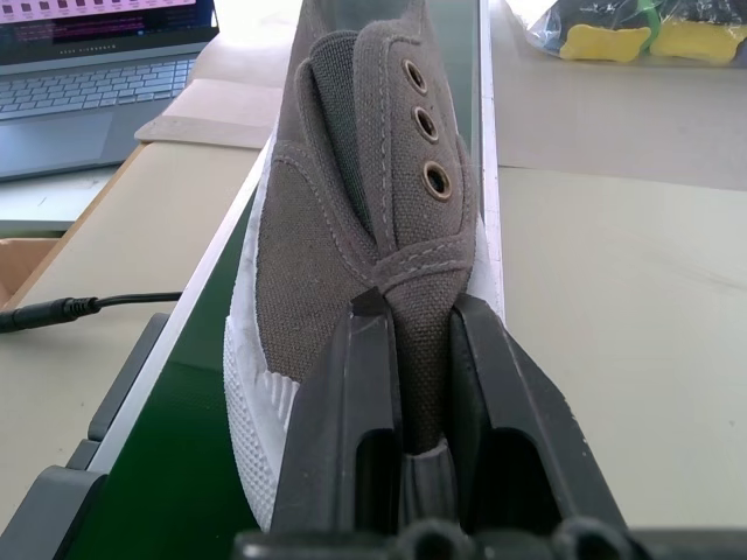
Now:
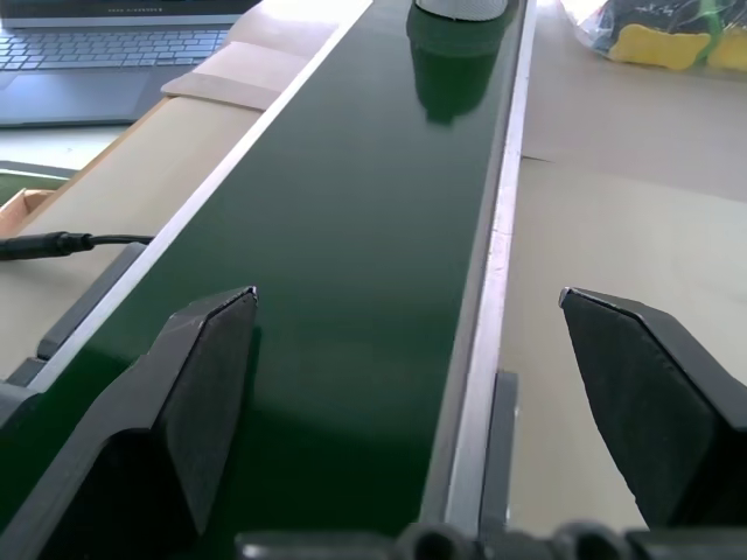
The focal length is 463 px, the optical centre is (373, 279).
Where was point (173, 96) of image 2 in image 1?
[147, 142]
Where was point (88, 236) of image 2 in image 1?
[94, 299]
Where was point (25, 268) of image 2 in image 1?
[33, 339]
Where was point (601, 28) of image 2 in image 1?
[550, 31]
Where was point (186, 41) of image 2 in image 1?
[144, 76]
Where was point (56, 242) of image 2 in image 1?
[63, 308]
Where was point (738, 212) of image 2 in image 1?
[697, 198]
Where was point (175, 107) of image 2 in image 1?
[152, 154]
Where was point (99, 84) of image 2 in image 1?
[64, 131]
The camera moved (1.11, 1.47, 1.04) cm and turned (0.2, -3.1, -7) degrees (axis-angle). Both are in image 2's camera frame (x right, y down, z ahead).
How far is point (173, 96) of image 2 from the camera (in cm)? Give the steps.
Same point in image 1: (147, 142)
Lens distortion: small
Without the rotation = (147, 142) rotated by (-0.2, 3.1, 7) degrees = (195, 123)
Disparity in y = 123 - 96 = 27 px
Pixels from centre = 123 - 279 = -156 px
Depth = (focal length × move down - pixels from centre × move ahead) / disparity = (463 × 1.47 - (-156) × 1.04) / 27 = (680.61 - (-162.24)) / 27 = 842.85 / 27 = 31.2 cm
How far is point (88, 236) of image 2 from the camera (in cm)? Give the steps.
Same point in image 1: (94, 299)
Lens distortion: small
Without the rotation = (94, 299) rotated by (-0.2, 3.1, 7) degrees = (127, 268)
Disparity in x = 127 - 88 = 39 px
Pixels from centre = 127 - 373 = -246 px
Depth = (focal length × move right - pixels from centre × move ahead) / disparity = (463 × 1.11 - (-246) × 1.04) / 39 = (513.93 - (-255.84)) / 39 = 769.77 / 39 = 19.7 cm
